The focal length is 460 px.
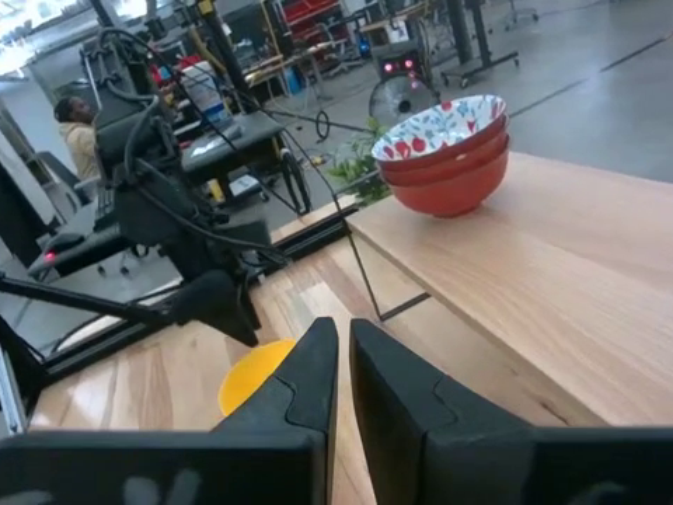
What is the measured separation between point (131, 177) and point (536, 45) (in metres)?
5.787

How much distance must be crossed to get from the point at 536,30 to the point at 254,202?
412.4cm

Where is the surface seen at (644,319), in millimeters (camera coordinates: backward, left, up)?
(-264, -168, -37)

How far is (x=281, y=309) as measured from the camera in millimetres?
682

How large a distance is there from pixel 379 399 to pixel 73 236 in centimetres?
131.2

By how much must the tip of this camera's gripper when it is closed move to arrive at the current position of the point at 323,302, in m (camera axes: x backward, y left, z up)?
(-0.551, 0.022, -0.053)

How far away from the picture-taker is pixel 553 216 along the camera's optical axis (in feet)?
1.254

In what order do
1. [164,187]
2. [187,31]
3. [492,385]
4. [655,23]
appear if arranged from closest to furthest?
[164,187]
[492,385]
[187,31]
[655,23]

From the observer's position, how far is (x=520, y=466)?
0.040 metres

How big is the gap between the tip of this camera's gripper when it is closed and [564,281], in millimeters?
250

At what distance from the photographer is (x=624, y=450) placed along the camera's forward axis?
38 millimetres

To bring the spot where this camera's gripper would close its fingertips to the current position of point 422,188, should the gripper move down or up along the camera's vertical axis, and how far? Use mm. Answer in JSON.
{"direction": "up", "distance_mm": 73}

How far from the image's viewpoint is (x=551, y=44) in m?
5.017

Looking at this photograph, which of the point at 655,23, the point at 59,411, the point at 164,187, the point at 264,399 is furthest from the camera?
the point at 655,23

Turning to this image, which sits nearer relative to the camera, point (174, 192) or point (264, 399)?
point (264, 399)

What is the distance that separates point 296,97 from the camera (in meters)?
5.276

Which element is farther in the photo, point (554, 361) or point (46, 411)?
point (46, 411)

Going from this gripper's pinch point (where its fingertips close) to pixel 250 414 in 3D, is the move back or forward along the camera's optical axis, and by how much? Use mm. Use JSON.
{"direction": "back", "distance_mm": 47}

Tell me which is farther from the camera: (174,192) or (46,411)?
(46,411)

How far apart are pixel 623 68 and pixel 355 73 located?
266.5cm

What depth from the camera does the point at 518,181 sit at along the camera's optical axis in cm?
45.3

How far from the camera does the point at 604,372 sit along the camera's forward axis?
0.792 feet

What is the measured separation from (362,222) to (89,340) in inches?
21.89

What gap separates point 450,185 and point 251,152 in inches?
35.45

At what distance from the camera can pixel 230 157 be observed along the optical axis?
3.906 ft

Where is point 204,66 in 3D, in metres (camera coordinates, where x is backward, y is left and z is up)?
(-1.486, 0.443, 0.618)

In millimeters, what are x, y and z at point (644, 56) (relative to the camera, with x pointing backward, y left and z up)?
(-3765, -2393, 1530)
